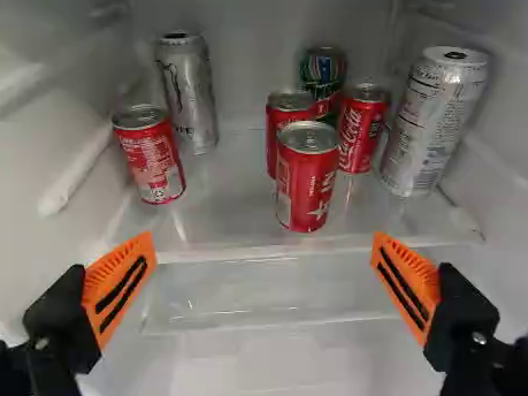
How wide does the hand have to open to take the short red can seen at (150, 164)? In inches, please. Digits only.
2.0

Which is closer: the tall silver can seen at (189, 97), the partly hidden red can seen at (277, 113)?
partly hidden red can

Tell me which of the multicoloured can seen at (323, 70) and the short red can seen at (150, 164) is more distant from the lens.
multicoloured can

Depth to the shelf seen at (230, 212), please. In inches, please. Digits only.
12.9

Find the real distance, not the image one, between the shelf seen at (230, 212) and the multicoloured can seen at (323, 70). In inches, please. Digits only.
9.0

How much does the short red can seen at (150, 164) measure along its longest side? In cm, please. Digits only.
10.9

